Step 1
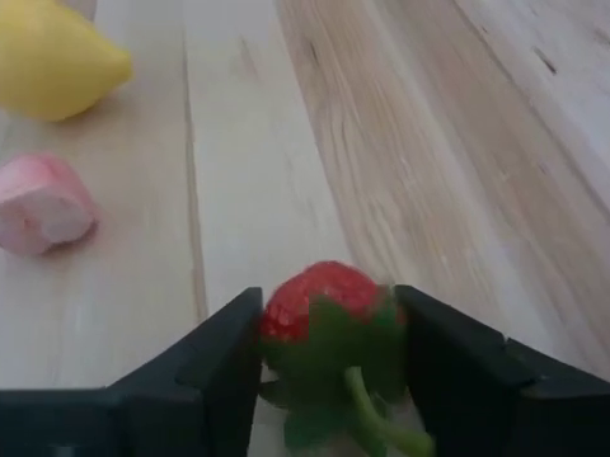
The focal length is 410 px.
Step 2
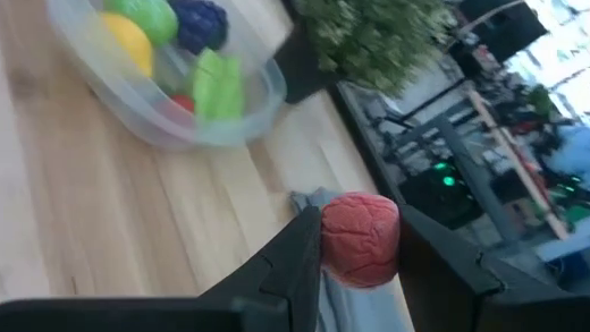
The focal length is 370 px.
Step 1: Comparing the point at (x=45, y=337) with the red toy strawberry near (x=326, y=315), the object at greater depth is the point at (x=45, y=337).
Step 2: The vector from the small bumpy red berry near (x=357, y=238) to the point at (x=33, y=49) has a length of 9.9 inches.
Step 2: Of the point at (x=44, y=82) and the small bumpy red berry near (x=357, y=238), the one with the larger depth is the point at (x=44, y=82).
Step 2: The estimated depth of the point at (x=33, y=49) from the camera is 9.5 inches.
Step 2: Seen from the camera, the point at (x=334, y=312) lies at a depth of 12.1 inches.
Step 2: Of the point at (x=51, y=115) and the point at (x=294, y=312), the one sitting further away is the point at (x=51, y=115).
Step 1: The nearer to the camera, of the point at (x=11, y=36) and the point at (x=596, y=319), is the point at (x=596, y=319).
